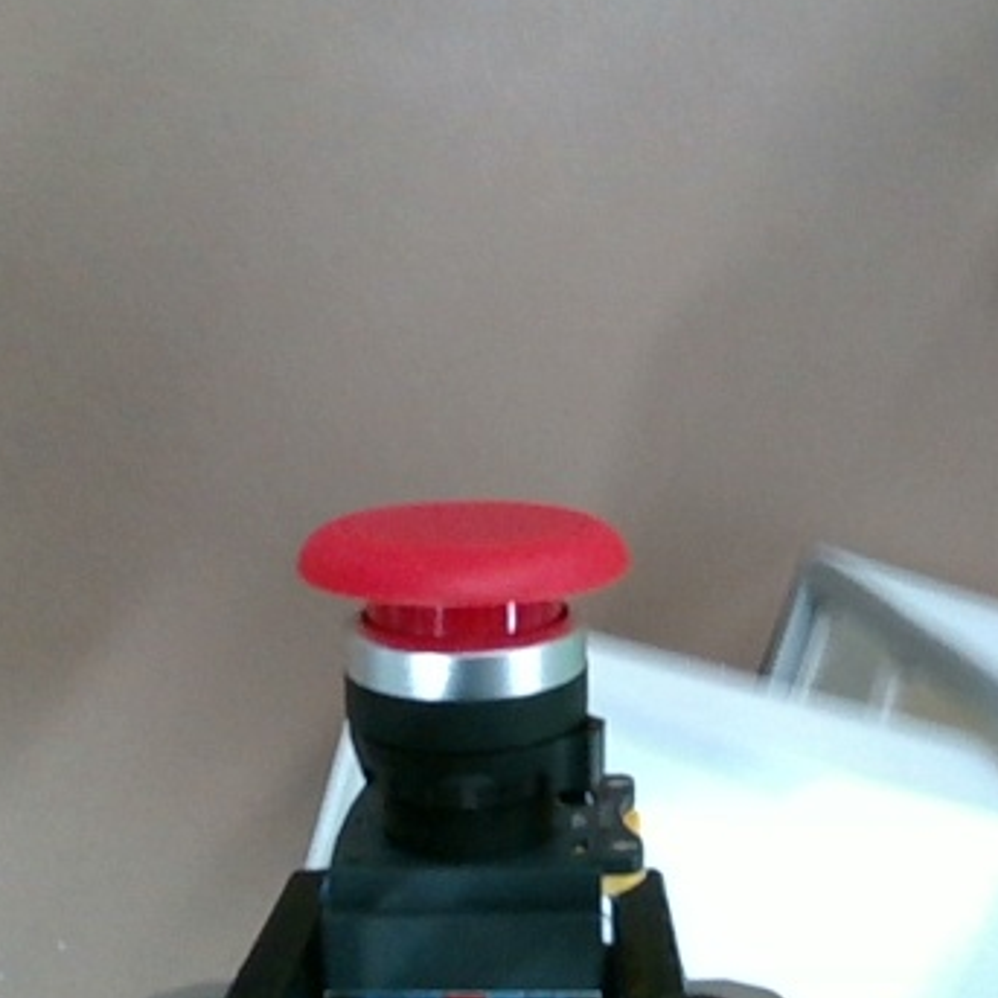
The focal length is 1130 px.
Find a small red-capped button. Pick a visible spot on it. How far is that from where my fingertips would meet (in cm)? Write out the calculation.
Where the fingertips would meet: at (473, 926), depth ≈ 16.4 cm
Small red-capped button: at (455, 577), depth ≈ 12.7 cm
Forward = object depth - fingertip depth = 12.7 - 16.4 = -3.7 cm
Right of the fingertips ≈ 0.0 cm
Down from the fingertips ≈ -5.3 cm
Distance = √(forward² + right² + down²) = √((-3.7)² + 0.0² + (-5.3)²) = 6.5 cm
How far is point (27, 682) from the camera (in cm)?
37.5
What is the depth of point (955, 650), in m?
0.274
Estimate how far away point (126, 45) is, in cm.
33.9
